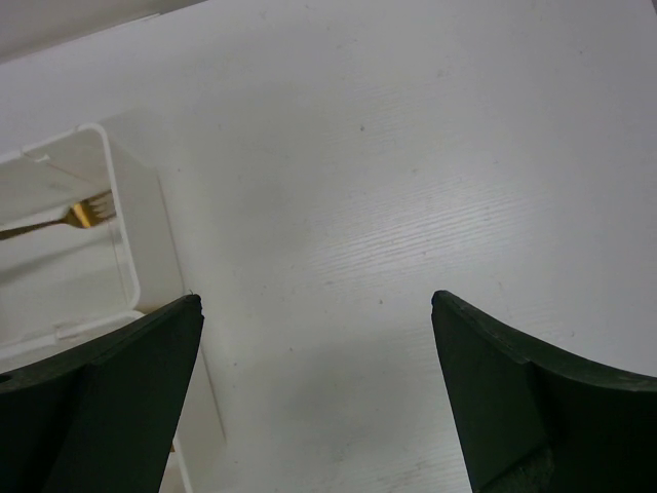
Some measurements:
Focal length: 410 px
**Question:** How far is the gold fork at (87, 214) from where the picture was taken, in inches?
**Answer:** 14.9

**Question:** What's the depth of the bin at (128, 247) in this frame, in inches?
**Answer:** 10.9

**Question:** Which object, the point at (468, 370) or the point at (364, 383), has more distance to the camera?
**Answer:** point at (364, 383)

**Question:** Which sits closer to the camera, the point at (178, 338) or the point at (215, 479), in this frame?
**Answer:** point at (178, 338)

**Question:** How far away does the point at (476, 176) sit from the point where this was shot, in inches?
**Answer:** 13.5

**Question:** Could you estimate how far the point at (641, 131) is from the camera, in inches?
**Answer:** 13.0

